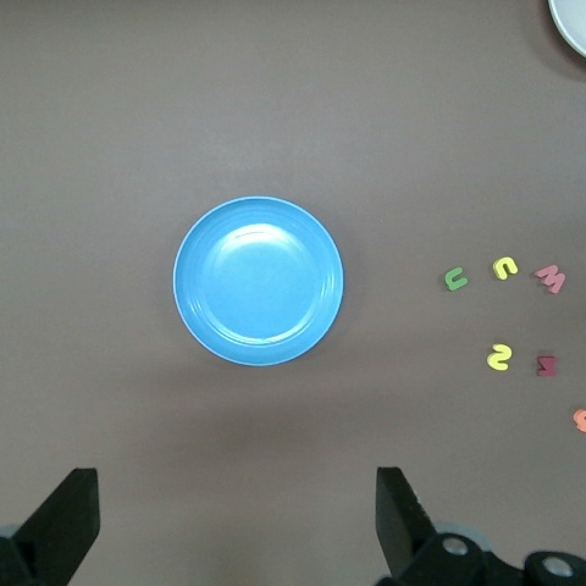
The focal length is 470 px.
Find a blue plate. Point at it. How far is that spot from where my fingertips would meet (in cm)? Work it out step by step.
Where the fingertips would meet: pixel (239, 477), depth: about 16.4 cm
Blue plate: pixel (258, 275), depth: about 56.6 cm
Forward = object depth - fingertip depth = 56.6 - 16.4 = 40.2 cm
Right of the fingertips: about -0.2 cm
Down from the fingertips: about -9.0 cm
Distance = sqrt(forward^2 + right^2 + down^2) = sqrt(40.2^2 + (-0.2)^2 + (-9.0)^2) = 41.2 cm
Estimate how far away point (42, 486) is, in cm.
60.2
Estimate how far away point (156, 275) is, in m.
0.57
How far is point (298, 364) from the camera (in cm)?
58.6
